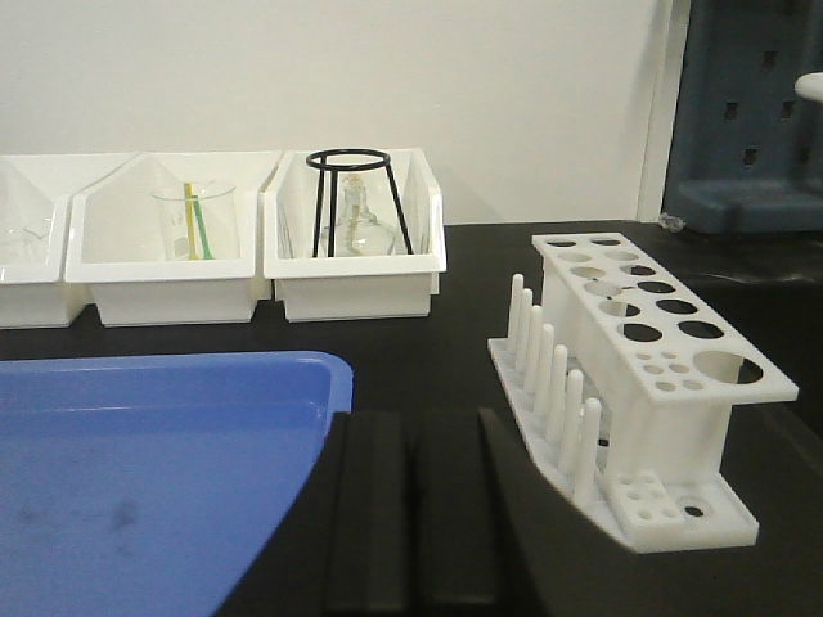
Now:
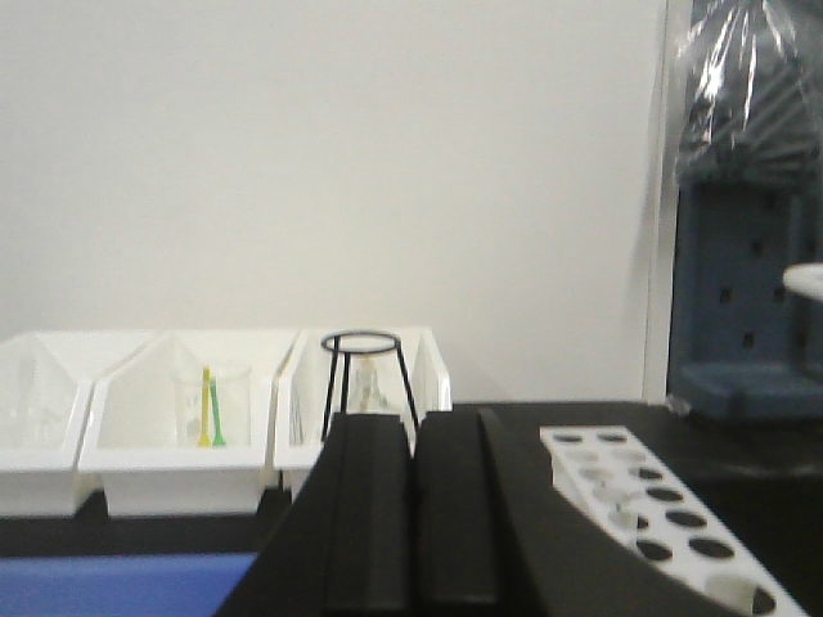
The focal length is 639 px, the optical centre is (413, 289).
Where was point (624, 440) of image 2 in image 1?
[617, 243]
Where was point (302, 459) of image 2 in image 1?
[293, 271]
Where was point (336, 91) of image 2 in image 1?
out of view
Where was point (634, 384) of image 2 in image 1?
[629, 203]
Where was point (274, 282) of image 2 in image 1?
[254, 98]
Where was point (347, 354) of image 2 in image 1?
[334, 170]
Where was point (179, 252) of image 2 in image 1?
[148, 64]
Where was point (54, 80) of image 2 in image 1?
out of view
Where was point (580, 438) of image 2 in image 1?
[573, 243]
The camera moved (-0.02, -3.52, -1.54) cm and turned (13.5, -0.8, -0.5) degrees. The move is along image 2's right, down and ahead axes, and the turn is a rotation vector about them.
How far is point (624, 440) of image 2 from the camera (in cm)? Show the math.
In image 1: (617, 243)
Lens distortion: small
With the camera's turn undone = (617, 243) rotated by (-13.5, 0.8, 0.5) degrees = (629, 397)
Disparity in y = 397 - 440 = -43 px
Pixels from centre = 397 - 289 = 108 px
Depth = (focal length * move down - pixels from centre * move ahead) / disparity = (639 * (-3.52) - 108 * (-1.54)) / (-43) = (-2249.28 - (-166.32)) / (-43) = -2082.96 / (-43) = 48.4 cm
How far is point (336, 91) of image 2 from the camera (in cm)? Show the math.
In image 1: out of view, so can't triangulate
Depth ~ 76.9 cm
